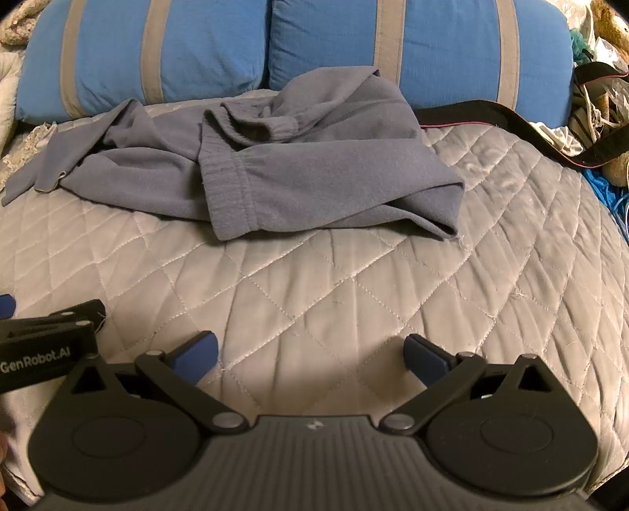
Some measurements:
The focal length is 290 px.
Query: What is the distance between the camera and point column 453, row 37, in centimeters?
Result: Looking through the camera, point column 453, row 37 is about 32 centimeters away.
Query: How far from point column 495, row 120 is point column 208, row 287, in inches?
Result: The direct distance between point column 208, row 287 and point column 495, row 120 works out to 18 inches.
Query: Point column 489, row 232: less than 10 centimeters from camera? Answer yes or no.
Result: no
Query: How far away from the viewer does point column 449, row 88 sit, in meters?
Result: Seen from the camera, point column 449, row 88 lies at a depth of 0.37 meters.
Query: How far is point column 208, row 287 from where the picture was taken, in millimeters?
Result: Looking through the camera, point column 208, row 287 is about 174 millimeters away.
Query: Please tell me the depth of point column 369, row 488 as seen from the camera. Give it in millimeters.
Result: The camera sees point column 369, row 488 at a depth of 37 millimeters.
